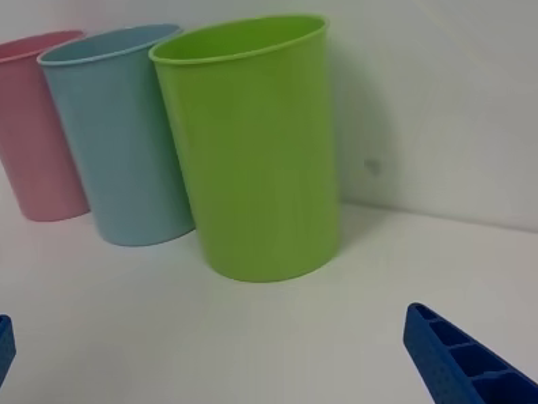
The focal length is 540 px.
<question>Toward the light blue bin at (x=110, y=108): must the lime green bin at (x=252, y=125) shift left or right in the frame?</question>
<answer>left</answer>
<question>For the lime green bin at (x=252, y=125), the stationary target, which direction must the pink bin at (x=11, y=90) be moved horizontally in the image?</question>
<answer>right</answer>
<question>Is the lime green bin at (x=252, y=125) too wide to fit between gripper fingers that open to 80 mm? Answer yes or no.</question>
<answer>yes</answer>
